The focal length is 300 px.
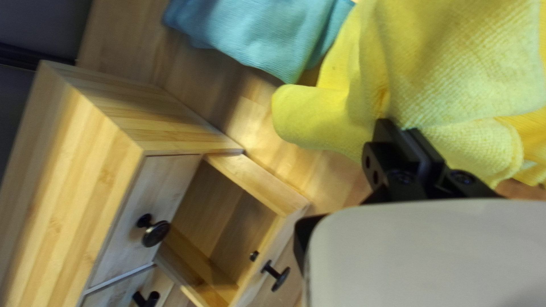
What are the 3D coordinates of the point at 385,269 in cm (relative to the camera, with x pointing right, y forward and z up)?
(2.4, 6.2, -2.6)

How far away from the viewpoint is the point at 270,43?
1.089 feet

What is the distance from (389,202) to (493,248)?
35 mm

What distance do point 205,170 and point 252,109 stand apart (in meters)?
0.11

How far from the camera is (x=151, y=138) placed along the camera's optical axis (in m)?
0.28

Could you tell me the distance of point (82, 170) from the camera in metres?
0.29

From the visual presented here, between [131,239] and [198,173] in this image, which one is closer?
[131,239]

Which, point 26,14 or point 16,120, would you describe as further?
point 16,120

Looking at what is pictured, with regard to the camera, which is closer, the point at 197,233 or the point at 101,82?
the point at 101,82

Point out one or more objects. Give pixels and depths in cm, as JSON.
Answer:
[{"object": "bright yellow microfibre towel", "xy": [426, 64], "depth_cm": 12.0}]

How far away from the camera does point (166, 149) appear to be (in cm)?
27.9

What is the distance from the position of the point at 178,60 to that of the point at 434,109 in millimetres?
412

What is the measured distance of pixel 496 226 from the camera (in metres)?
0.07

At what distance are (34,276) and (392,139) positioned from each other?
400mm

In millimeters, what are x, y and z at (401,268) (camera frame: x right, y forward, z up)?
(27, 62, -25)

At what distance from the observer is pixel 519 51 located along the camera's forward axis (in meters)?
0.12

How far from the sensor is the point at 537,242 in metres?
0.07

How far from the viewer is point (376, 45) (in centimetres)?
13.5
